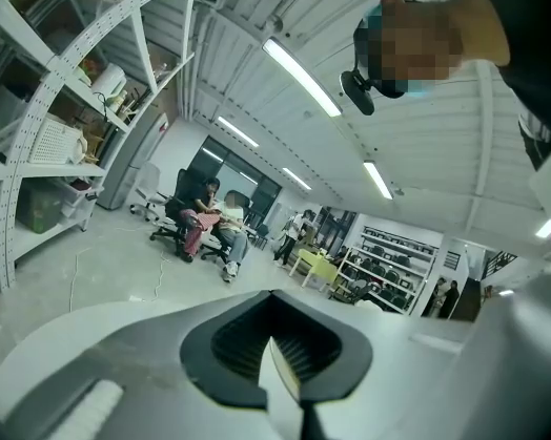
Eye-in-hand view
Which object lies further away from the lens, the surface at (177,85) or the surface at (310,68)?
the surface at (177,85)
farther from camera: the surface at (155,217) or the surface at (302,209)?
the surface at (302,209)
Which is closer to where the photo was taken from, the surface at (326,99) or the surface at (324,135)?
the surface at (326,99)
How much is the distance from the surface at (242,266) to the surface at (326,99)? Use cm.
approximately 260cm
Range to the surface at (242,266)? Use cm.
approximately 253cm
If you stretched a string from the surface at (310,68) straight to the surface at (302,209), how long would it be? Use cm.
approximately 348cm
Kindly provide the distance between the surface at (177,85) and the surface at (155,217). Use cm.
approximately 261cm
